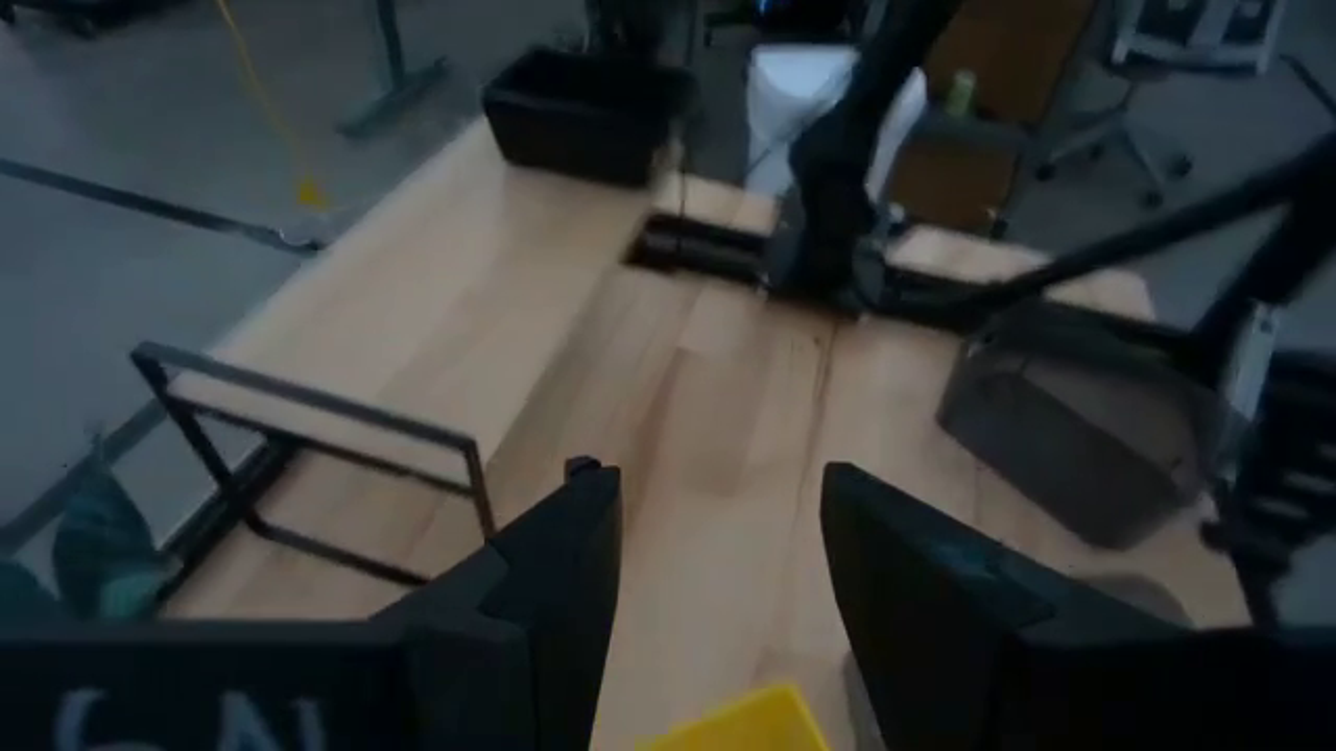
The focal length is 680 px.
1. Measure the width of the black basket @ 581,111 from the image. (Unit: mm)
97 mm.
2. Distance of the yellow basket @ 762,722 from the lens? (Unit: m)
0.387 m.
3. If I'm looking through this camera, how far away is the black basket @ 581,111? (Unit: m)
0.532 m.
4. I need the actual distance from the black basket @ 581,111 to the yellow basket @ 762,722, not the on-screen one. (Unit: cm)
45.2 cm.
